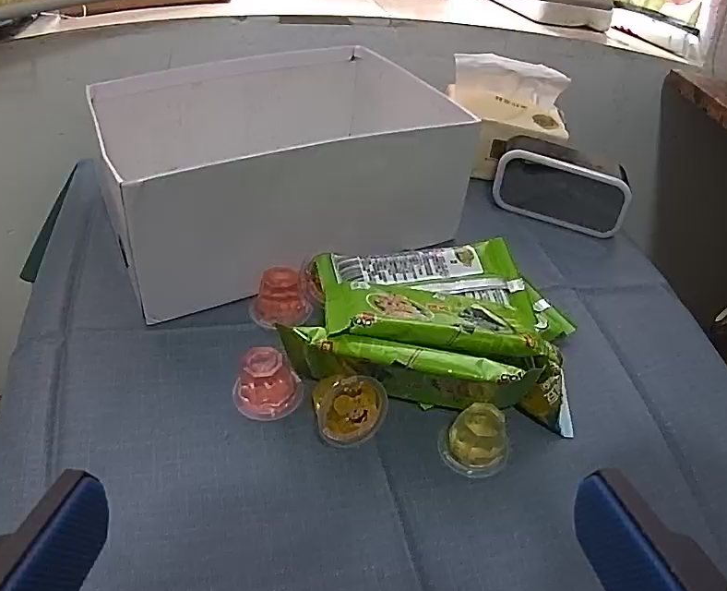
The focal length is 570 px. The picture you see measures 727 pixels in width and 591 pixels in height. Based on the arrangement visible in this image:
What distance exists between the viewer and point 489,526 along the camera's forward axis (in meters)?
0.302

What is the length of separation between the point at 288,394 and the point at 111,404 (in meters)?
0.116

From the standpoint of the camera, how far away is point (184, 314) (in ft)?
1.321

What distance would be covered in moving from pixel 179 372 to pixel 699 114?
3.010ft

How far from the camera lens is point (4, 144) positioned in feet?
2.060

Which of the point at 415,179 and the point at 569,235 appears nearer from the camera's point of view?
the point at 415,179

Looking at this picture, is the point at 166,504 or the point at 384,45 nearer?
the point at 166,504

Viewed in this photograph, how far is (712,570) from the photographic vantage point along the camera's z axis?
0.232 ft

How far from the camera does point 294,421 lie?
344 mm

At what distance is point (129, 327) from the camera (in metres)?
0.387

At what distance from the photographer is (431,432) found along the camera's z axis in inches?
13.75

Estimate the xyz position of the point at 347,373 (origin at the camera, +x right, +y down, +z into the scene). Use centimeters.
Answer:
(-0.9, 4.5, 32.7)

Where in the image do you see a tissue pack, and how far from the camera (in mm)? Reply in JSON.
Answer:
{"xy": [509, 105], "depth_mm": 570}

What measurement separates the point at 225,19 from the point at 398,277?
1.405 feet

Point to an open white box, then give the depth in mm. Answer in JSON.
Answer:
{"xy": [283, 174], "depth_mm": 374}

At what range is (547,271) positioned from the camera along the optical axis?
1.599 feet

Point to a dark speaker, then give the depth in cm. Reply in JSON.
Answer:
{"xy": [560, 193], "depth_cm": 53.1}

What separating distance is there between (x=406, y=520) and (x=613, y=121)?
29.26 inches

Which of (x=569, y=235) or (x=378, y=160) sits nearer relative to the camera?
(x=378, y=160)

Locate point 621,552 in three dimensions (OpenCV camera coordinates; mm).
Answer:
(46, 46, 87)
